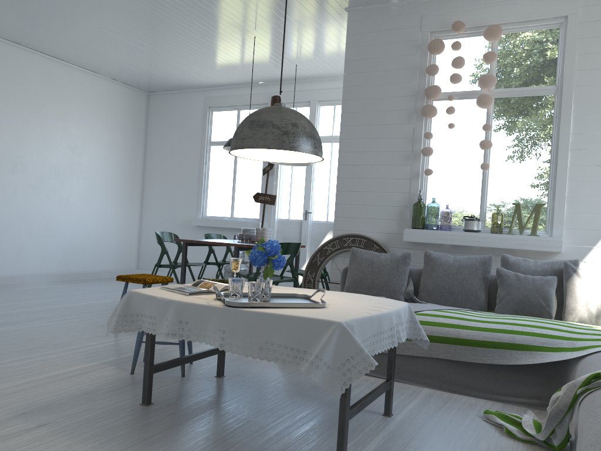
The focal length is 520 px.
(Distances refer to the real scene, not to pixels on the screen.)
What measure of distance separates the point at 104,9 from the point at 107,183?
3903 mm

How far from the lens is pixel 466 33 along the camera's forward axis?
535 centimetres

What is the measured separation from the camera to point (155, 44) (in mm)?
7547

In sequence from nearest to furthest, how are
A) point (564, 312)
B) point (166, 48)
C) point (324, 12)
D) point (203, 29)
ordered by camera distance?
point (564, 312) → point (324, 12) → point (203, 29) → point (166, 48)

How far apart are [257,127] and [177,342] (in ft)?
8.79

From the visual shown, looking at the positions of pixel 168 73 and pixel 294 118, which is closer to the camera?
pixel 294 118

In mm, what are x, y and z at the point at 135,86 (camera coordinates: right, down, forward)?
(-3173, -2848, 9996)

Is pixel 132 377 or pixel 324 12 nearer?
pixel 132 377

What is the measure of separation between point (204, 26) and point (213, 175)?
3393 mm

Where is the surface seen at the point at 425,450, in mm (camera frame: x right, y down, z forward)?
(671, 1158, 2802)

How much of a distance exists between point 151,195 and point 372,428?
8208 millimetres

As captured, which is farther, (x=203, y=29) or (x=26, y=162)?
(x=26, y=162)

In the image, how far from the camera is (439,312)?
14.0 ft

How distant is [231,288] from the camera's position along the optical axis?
2.95 meters

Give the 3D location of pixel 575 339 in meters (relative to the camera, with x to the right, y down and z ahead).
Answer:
(1.93, 0.74, 3.66)

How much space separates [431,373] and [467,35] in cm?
349

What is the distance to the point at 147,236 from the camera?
10341mm

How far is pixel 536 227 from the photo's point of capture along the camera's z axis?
4.88 metres

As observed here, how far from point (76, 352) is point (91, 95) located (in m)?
6.23

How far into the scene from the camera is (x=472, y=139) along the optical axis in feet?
17.5

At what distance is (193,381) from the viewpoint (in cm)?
373

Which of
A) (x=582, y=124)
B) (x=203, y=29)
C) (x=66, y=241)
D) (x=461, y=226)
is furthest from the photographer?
(x=66, y=241)

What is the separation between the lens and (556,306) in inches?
171
